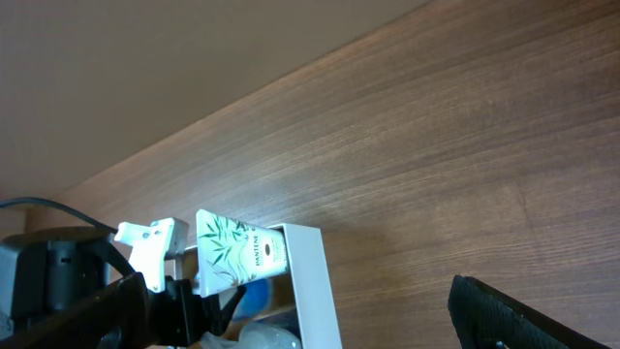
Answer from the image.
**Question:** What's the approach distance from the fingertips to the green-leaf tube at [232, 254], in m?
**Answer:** 0.167 m ahead.

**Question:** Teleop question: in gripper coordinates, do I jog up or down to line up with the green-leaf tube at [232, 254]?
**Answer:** The gripper should go down.

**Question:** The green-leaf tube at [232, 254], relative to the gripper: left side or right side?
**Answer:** My answer: left.

